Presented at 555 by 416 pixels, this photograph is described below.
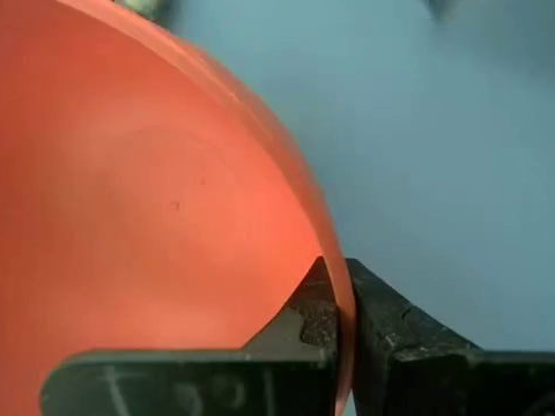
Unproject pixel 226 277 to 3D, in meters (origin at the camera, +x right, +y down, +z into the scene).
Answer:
(-0.019, 0.026, 0.141)

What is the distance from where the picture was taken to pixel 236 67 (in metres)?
0.475

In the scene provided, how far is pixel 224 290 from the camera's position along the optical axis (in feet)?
0.463

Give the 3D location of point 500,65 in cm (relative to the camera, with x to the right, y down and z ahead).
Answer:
(16.4, -10.5, 26.2)

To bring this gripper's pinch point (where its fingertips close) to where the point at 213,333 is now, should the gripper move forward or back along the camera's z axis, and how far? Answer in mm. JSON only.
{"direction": "forward", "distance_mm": 35}

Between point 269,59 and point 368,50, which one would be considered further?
point 269,59

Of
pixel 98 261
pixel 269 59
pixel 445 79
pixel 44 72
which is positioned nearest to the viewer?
pixel 44 72

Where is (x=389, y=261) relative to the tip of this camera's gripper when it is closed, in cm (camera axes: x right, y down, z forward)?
(7.5, 2.5, 19.3)

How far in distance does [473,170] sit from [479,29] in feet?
0.364

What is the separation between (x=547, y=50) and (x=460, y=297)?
182 mm

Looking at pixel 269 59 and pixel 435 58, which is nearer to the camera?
pixel 435 58

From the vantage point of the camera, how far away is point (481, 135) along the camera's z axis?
0.265 metres

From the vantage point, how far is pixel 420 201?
0.951ft

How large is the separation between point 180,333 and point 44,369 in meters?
0.056

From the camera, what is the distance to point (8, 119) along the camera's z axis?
13.0cm

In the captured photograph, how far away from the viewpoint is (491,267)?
0.248m

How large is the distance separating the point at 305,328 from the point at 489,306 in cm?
23.5

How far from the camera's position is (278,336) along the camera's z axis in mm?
62

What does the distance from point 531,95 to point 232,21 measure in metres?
0.379

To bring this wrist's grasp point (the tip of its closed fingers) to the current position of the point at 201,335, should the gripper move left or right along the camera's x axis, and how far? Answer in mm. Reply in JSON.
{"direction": "left", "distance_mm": 47}

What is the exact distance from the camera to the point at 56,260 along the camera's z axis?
0.502 ft

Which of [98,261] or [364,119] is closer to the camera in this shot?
[98,261]

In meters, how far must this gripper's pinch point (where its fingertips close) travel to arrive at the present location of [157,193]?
0.074

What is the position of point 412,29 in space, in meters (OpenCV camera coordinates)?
(0.117, -0.155, 0.315)

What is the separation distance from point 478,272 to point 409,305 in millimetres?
218

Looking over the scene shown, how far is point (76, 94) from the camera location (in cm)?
12.5

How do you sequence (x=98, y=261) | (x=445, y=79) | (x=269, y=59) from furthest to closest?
(x=269, y=59) → (x=445, y=79) → (x=98, y=261)
